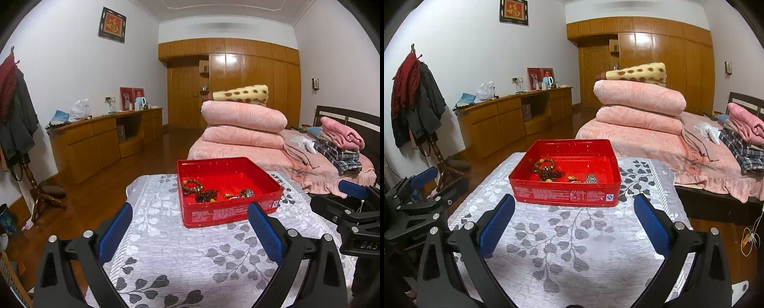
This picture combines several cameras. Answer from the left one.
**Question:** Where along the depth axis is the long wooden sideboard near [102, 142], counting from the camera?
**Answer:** 1.46 m.

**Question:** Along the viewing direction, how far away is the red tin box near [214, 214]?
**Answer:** 0.28 m.

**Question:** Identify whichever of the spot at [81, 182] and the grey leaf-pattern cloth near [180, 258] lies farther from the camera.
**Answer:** The spot at [81, 182].

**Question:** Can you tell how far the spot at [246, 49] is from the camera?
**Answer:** 2.46 m.

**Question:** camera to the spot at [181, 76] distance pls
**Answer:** 3.54 m.

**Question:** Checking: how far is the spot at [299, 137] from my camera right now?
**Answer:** 1.05 m.

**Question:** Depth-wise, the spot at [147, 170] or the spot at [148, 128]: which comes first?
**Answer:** The spot at [147, 170].

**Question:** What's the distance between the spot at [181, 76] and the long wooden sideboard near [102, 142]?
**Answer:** 3.08 m.

